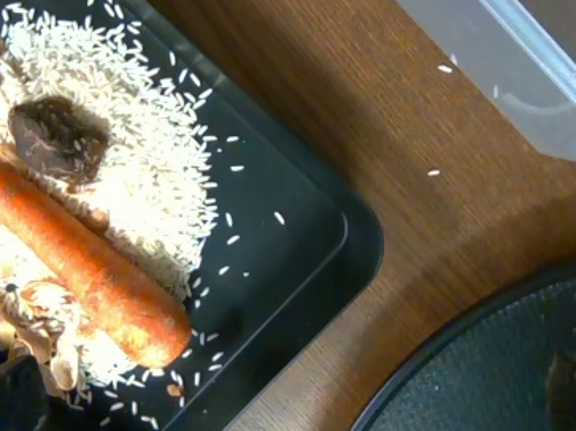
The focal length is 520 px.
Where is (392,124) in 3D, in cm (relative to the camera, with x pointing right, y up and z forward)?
(5.0, 4.4, 24.5)

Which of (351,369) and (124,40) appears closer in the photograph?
(124,40)

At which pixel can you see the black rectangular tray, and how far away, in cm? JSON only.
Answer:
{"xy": [314, 214], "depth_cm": 25.0}

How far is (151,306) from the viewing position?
22.8cm

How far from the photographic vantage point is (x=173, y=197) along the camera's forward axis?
0.245 meters

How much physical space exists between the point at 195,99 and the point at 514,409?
225 mm

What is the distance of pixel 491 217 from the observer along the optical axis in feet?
0.828

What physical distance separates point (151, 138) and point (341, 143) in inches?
3.52

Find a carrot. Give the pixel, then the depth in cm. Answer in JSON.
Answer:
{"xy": [70, 255], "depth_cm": 22.7}

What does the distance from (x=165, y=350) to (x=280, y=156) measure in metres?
0.103

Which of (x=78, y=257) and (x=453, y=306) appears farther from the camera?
(x=453, y=306)

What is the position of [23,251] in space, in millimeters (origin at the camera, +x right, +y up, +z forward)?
(-123, -16, 242)

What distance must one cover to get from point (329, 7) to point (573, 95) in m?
0.126

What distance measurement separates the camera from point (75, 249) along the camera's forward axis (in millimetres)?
228

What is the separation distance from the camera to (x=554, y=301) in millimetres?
256

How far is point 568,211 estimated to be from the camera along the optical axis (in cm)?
25.3

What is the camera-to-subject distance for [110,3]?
23.3cm

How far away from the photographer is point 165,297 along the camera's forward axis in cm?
23.7

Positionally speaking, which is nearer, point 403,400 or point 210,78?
point 210,78
